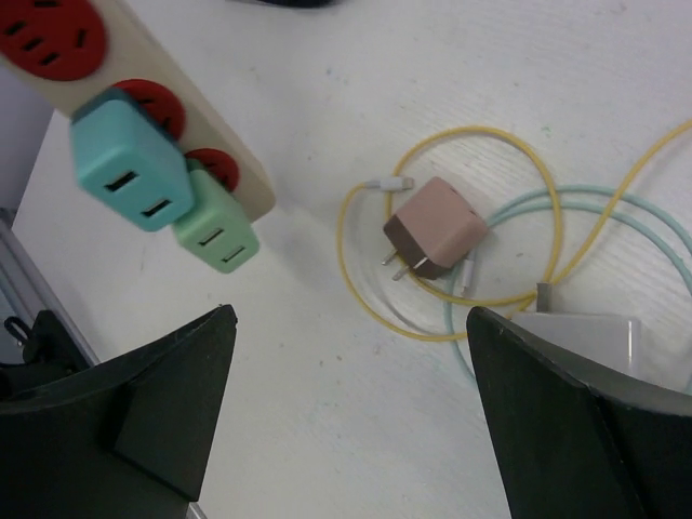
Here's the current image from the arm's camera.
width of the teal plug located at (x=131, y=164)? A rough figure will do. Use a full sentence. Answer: A gripper closing on the teal plug located at (x=131, y=164) needs an opening of about 55 mm.
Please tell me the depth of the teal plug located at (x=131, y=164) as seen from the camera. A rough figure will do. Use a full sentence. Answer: Along the camera's viewing axis, the teal plug located at (x=131, y=164) is 151 mm out.
